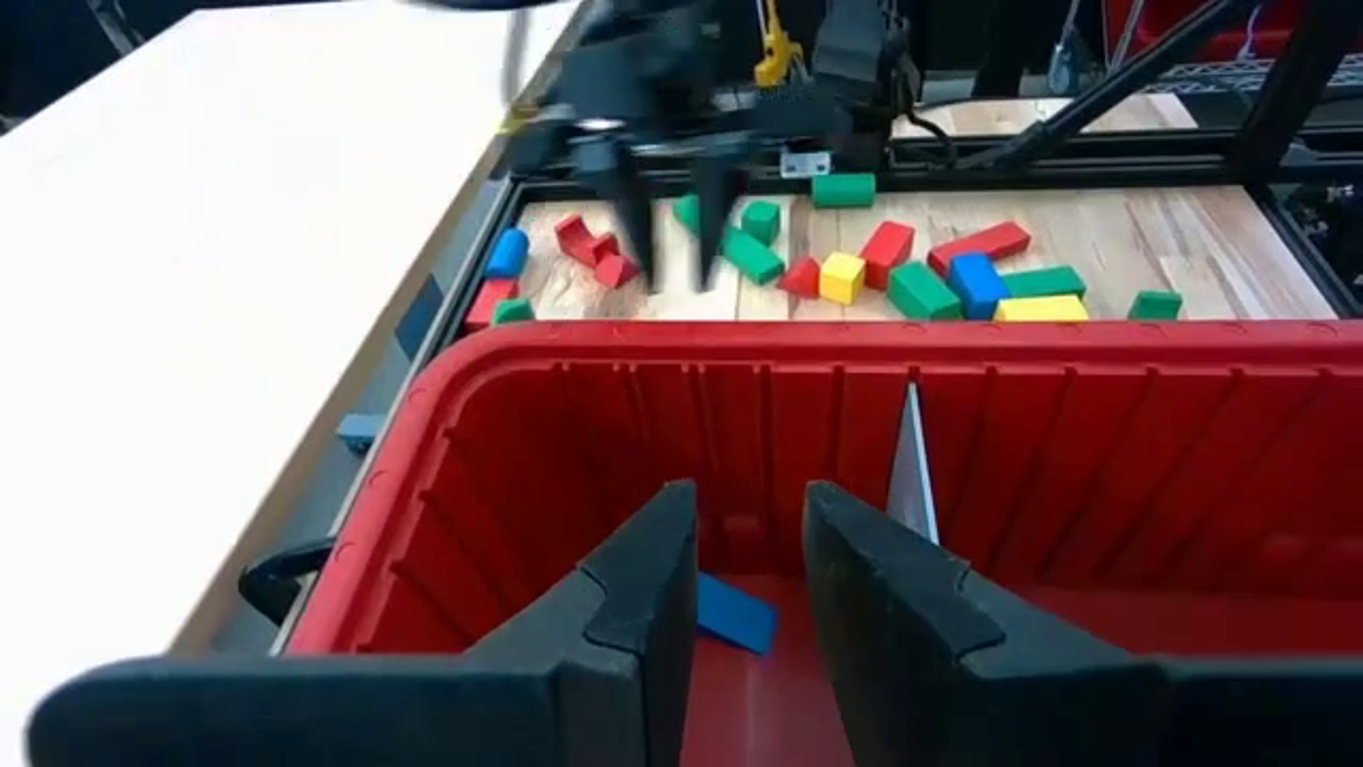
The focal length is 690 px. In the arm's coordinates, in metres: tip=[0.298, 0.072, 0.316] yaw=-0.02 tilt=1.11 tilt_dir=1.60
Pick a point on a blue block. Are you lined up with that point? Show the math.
Blue block: pixel (735, 616)
Spot straight below the gripper: below the image
Offset right in the image ~ -0.013 m
Offset up in the image ~ 0.123 m
Image right, in the arm's axes = (cos(yaw), sin(yaw)) = (cos(-0.02), sin(-0.02)) = (1.000, -0.020)
Image up, in the arm's axes = (-sin(yaw), cos(yaw)) = (0.020, 1.000)
Move = offset right * image right + offset up * image up = -0.013 * (1.000, -0.020) + 0.123 * (0.020, 1.000) = (-0.011, 0.123) m
Goal = tip + move = (0.298, 0.072) + (-0.011, 0.123) = (0.287, 0.195) m
Distance to move = sqrt((-0.011)**2 + 0.123**2) = 0.123 m
Lined up (within 0.02 m)? 0.123 >= 0.02, so no
